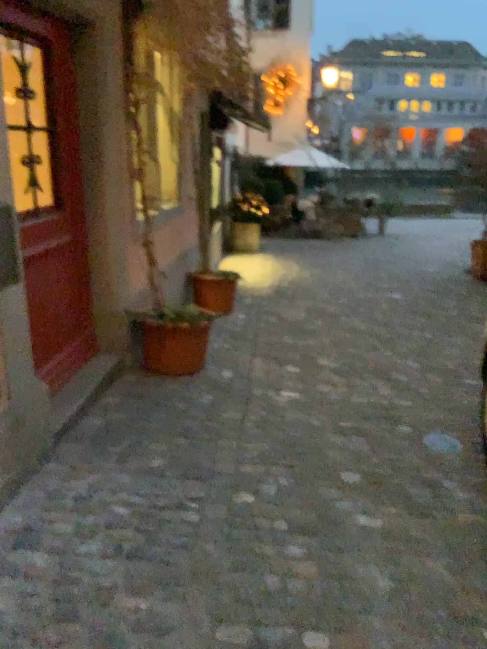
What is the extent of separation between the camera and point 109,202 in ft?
10.7

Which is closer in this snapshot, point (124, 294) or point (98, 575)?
point (98, 575)

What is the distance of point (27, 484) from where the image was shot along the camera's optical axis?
2.19 m

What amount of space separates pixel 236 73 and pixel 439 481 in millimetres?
3332

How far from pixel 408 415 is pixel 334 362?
96 cm

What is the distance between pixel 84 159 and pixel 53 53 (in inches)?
22.6

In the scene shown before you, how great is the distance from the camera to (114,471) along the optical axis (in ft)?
7.63

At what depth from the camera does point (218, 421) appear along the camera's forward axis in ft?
9.43

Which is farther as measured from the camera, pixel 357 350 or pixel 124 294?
pixel 357 350

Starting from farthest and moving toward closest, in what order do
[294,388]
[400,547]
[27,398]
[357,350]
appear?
[357,350]
[294,388]
[27,398]
[400,547]

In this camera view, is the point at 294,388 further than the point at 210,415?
Yes

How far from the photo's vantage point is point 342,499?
7.21 ft

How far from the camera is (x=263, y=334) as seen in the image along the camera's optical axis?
457 cm

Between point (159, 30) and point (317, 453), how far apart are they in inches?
106

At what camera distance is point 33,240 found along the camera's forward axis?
2600mm

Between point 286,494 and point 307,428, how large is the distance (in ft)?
2.16

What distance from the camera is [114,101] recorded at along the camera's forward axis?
10.3ft

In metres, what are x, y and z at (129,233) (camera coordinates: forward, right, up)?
(3.49, -0.73, 0.54)

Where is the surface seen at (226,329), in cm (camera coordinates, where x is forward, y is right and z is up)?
(466, -14, -10)

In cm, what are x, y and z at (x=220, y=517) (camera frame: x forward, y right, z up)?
(204, -8, -75)

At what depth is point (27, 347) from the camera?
227 cm

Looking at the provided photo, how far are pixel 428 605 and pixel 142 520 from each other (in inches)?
39.7

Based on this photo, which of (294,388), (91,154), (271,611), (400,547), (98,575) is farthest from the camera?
(294,388)
